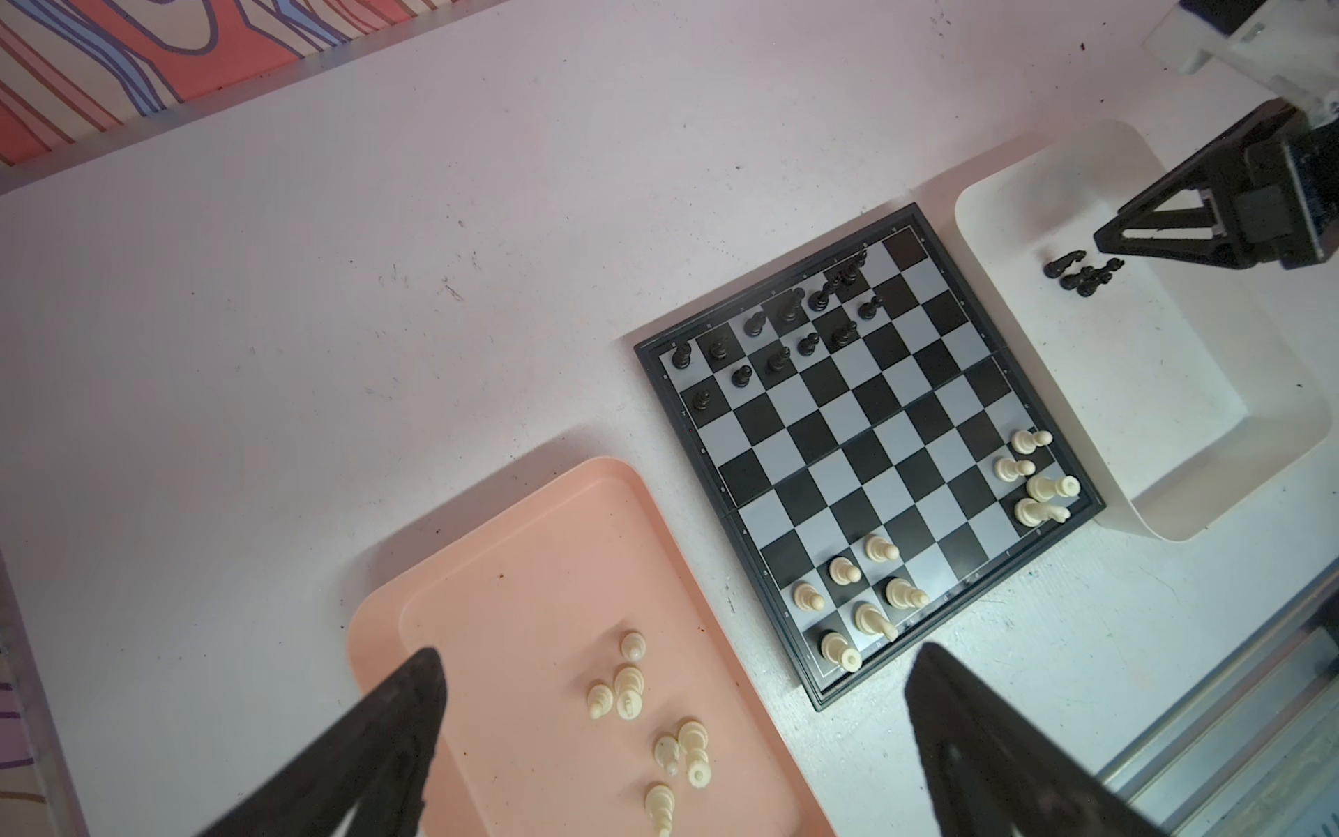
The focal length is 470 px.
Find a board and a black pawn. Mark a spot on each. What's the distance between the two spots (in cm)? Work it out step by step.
Board: at (858, 443), depth ~ 32.5 cm
Black pawn: at (1053, 268), depth ~ 37.9 cm
Offset across the image ~ 22.1 cm
Depth offset = 37.9 - 32.5 = 5.4 cm
Total distance = sqrt(offset across the image**2 + depth offset**2) = sqrt(22.1**2 + 5.4**2) = 22.8 cm
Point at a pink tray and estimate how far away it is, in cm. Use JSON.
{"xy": [527, 600], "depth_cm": 30.6}
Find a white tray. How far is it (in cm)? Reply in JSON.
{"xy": [1174, 385], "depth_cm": 37.4}
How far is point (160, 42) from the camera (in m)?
0.340
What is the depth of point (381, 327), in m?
0.337
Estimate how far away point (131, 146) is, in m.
0.348
